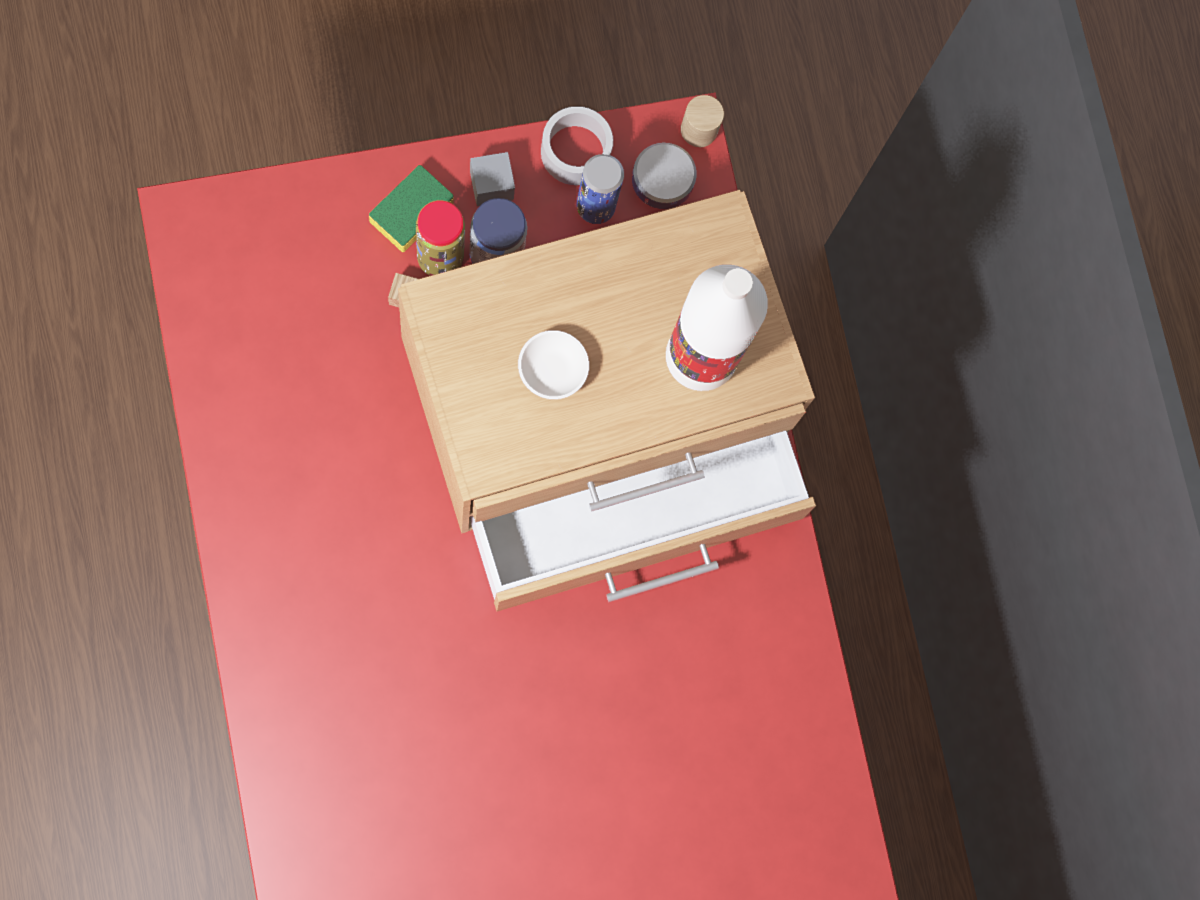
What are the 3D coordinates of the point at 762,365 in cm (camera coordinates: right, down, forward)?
(19.8, -10.3, 247.0)

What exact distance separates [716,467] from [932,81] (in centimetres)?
68.0

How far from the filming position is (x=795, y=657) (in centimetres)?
262.8

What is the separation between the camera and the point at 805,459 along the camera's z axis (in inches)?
142.28

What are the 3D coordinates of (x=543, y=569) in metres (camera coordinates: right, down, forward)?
(-0.073, 0.154, 2.614)

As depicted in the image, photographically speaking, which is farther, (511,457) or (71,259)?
(71,259)

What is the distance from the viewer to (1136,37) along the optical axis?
3.83 metres

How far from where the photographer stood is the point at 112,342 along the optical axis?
11.685 ft

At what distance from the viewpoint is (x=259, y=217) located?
8.843ft

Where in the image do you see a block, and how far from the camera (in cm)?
(492,178), 267.8 cm

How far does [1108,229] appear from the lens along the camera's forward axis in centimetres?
235.0

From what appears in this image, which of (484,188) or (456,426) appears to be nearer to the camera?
(456,426)

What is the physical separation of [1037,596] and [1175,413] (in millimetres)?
626

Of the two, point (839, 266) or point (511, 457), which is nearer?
point (511, 457)

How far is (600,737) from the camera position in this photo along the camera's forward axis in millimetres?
2587

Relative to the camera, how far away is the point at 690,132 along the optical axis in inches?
107.33

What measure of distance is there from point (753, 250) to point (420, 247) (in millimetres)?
433

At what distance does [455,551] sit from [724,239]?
20.98 inches
